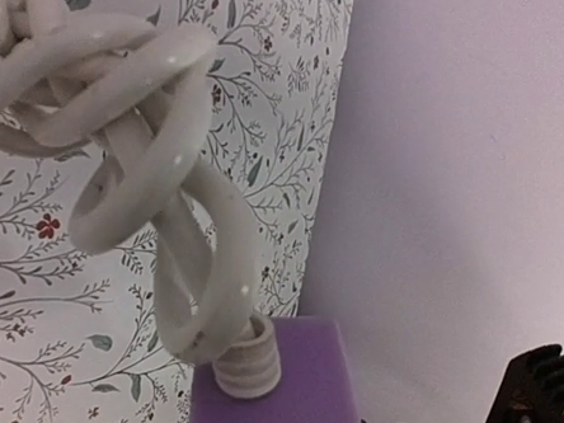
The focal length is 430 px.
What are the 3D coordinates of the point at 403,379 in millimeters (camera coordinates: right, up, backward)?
(199, -273, -653)

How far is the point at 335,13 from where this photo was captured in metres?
0.502

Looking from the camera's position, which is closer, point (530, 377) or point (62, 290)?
point (530, 377)

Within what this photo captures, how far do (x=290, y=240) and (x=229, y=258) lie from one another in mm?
478

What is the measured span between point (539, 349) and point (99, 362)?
25.3 centimetres

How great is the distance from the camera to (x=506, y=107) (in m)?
0.554

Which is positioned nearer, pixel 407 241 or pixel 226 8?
pixel 226 8

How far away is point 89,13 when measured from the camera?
18.8cm

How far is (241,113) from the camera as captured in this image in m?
0.356

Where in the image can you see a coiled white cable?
(127, 123)

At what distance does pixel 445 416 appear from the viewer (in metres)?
0.628

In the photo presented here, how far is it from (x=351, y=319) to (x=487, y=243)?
0.246 metres

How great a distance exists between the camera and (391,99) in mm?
617

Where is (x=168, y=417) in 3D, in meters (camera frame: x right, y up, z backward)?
(-0.103, -0.186, -0.353)

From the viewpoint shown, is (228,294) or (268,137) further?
(268,137)

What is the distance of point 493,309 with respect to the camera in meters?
0.586

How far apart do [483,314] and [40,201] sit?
0.605 meters

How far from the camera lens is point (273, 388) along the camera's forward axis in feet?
0.256
